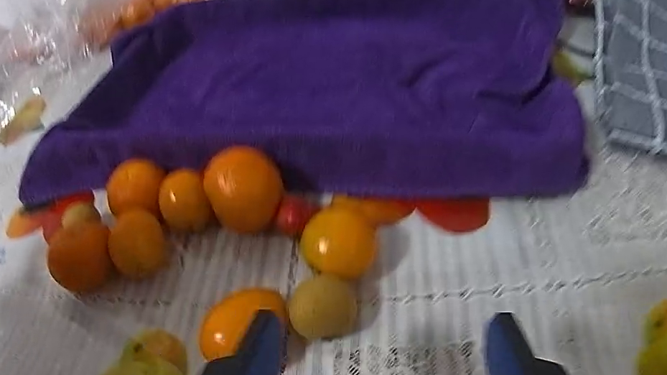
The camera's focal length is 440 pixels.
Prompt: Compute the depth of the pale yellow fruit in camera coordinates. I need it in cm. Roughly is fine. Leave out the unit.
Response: 18

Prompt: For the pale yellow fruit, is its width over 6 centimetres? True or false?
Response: false

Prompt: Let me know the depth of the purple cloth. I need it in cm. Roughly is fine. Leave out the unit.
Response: 30

